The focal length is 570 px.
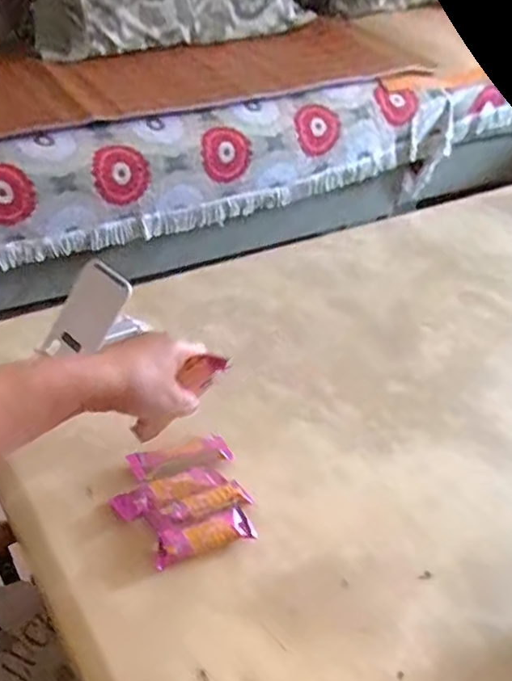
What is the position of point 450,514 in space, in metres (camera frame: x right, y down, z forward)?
(0.169, 0.158, 0.509)

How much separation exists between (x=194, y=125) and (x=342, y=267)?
2.311ft

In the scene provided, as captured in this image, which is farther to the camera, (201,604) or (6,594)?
(6,594)

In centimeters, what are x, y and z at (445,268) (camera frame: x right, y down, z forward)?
(22.8, -7.4, 79.5)

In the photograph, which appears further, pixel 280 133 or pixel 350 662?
pixel 280 133

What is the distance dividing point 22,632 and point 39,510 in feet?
0.943

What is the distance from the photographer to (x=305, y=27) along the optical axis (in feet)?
5.781

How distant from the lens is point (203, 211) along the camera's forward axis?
1.371m

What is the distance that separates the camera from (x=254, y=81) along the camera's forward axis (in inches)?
70.24

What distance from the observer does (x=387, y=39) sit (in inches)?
74.29

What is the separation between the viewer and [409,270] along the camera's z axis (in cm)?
78.6

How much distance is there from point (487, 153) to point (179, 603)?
5.894 ft

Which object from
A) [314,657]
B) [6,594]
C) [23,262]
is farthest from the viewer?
[23,262]

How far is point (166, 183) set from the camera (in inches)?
50.54

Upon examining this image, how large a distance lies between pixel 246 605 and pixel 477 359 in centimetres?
40.5

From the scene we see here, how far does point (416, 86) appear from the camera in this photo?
1.573m

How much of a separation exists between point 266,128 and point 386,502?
3.427ft

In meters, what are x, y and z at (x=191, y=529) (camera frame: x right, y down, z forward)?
(-0.053, 0.156, 0.444)

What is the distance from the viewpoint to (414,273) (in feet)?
2.561

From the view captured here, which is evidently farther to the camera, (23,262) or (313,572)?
(23,262)

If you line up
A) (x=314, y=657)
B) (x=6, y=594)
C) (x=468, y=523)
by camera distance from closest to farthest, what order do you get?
(x=314, y=657) → (x=468, y=523) → (x=6, y=594)

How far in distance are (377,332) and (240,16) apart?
4.013 feet

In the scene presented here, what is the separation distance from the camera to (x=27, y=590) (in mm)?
644
